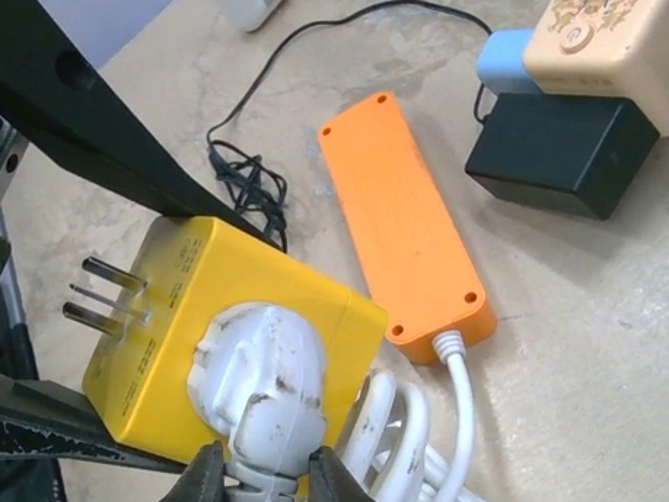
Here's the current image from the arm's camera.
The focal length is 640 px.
### In this frame rotated by 180 degrees, is the orange power strip to the left or right of the socket?
1: right 2: left
2

### With image rows numbered from the top starting at zero, is the row number of the plug smaller than that of the orange power strip?
1: yes 2: no
2

### Which direction, as seen by the camera, would carry the orange power strip away from the socket rather than toward it: left or right?
1: left 2: right
2

